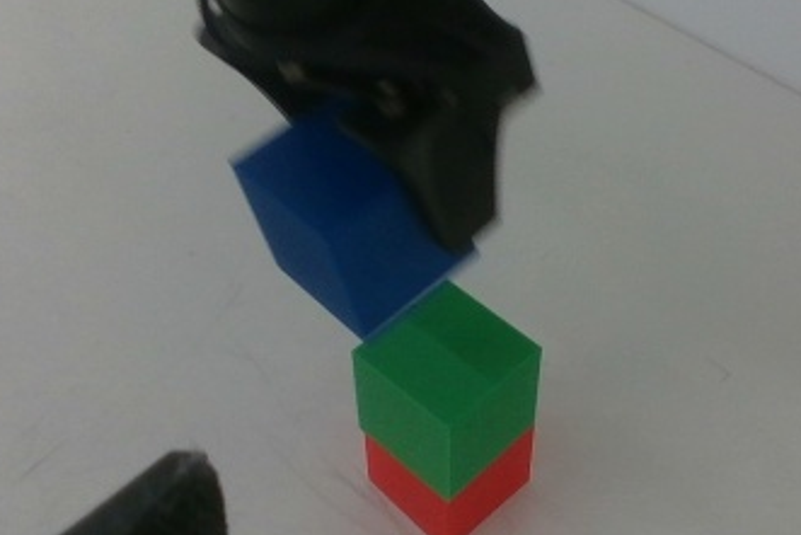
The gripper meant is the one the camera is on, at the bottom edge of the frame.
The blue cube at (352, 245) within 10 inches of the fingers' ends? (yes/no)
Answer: Yes.
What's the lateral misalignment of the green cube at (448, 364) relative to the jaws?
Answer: Something like 1.1 inches to the left.
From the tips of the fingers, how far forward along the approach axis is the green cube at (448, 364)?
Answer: About 10.3 inches.
